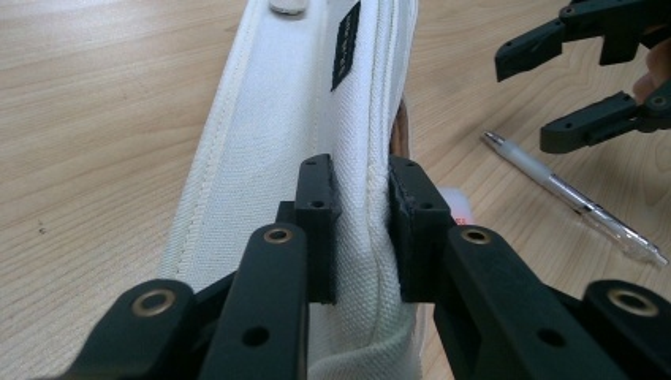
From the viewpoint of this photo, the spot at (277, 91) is 20.4 cm away.
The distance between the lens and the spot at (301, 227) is 8.2 cm.
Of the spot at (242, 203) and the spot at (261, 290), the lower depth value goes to the spot at (261, 290).
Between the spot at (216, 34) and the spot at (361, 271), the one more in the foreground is the spot at (361, 271).
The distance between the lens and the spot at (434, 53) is 29.0 cm.
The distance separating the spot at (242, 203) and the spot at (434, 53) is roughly 21.6 cm.
